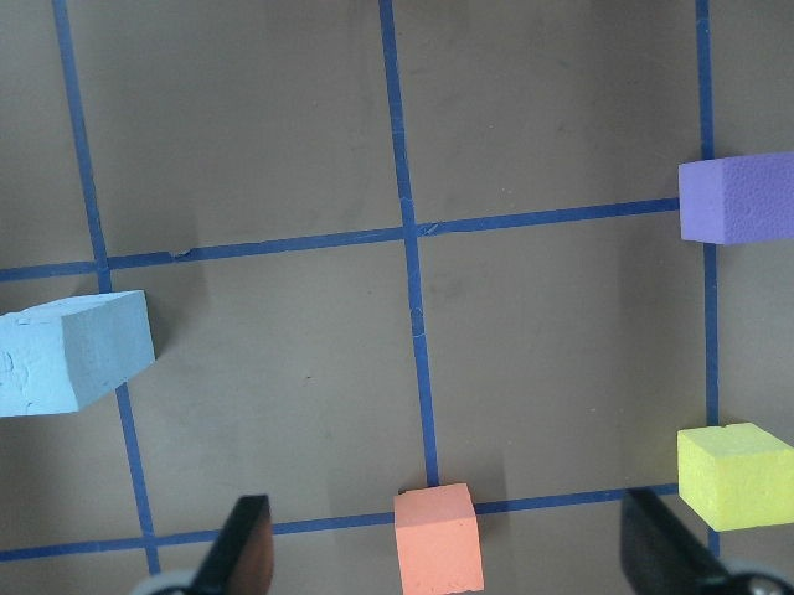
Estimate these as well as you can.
Prompt: In the hand cam, gripper up or down to aim squarely at the block at (437, 532)?
Response: Down.

